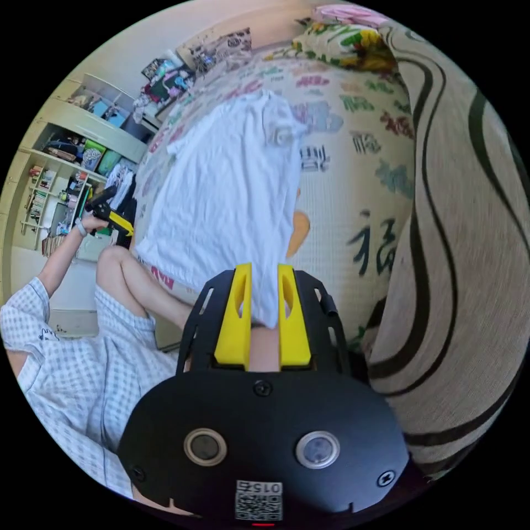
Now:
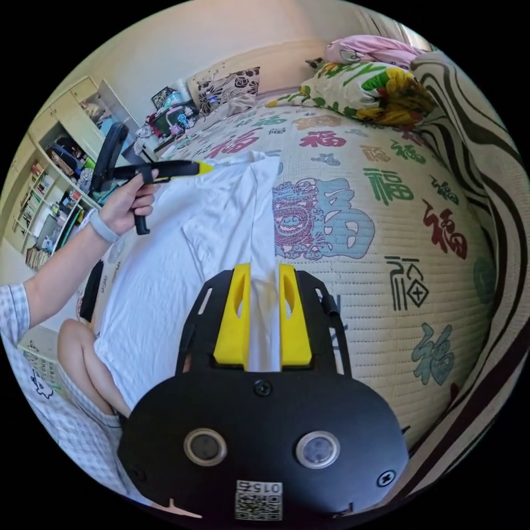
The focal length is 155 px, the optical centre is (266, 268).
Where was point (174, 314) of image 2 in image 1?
[223, 180]
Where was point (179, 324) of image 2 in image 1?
[227, 183]
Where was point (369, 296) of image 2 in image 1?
[341, 146]
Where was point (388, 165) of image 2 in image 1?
[359, 94]
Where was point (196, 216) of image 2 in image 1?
[228, 132]
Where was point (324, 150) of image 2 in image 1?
[313, 88]
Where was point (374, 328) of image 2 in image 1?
[346, 158]
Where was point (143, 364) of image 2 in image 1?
[195, 226]
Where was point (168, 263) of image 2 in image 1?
[212, 160]
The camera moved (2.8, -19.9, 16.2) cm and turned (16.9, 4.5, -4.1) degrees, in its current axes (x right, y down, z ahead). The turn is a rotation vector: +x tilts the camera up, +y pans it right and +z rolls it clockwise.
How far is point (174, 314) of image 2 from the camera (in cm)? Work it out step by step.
Match in image 1: (223, 180)
Lens distortion: too large to triangulate
Depth by eye ~ 22.9 cm
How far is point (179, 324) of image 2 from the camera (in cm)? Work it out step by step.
Match in image 1: (227, 183)
Lens distortion: too large to triangulate
Depth by eye ~ 21.9 cm
